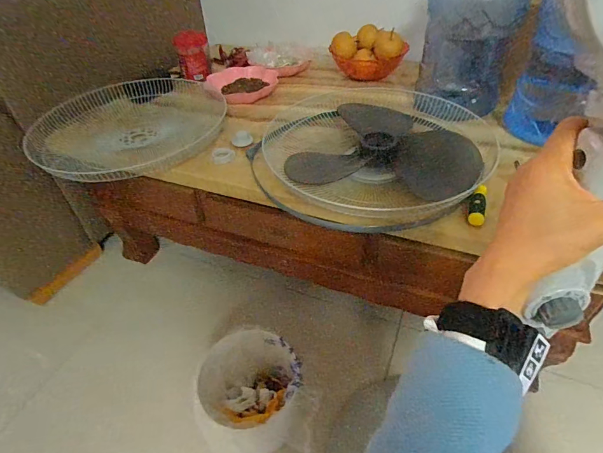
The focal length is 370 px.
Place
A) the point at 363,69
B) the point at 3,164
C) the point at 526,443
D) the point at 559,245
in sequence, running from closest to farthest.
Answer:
the point at 559,245 → the point at 3,164 → the point at 526,443 → the point at 363,69

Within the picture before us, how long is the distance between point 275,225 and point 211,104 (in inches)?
16.38

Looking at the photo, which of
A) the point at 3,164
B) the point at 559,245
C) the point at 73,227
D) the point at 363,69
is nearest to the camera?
the point at 559,245

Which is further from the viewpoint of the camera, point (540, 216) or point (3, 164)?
point (3, 164)

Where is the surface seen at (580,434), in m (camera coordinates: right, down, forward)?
(0.602, 0.449, 0.790)

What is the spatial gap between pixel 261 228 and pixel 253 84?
1.556 ft

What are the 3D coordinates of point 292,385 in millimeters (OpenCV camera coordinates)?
(-17, 307, 709)

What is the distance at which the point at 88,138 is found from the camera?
3.119 ft

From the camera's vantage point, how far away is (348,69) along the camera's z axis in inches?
41.87

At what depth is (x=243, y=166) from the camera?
81.5 cm

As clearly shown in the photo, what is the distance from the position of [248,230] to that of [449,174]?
0.480 metres

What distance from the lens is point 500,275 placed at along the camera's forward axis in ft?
0.828

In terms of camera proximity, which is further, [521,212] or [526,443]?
[526,443]

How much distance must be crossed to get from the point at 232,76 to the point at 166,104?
0.214 meters

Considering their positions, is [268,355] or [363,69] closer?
[268,355]

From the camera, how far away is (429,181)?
69.1 centimetres

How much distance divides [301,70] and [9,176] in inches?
31.86

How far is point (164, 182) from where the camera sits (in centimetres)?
86.4

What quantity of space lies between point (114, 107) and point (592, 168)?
3.647 ft

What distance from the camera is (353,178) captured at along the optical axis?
71.8 centimetres

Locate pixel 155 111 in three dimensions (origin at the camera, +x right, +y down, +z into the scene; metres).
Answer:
(-0.401, -0.316, 1.007)

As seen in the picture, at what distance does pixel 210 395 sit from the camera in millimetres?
771

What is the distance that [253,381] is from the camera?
85.7cm
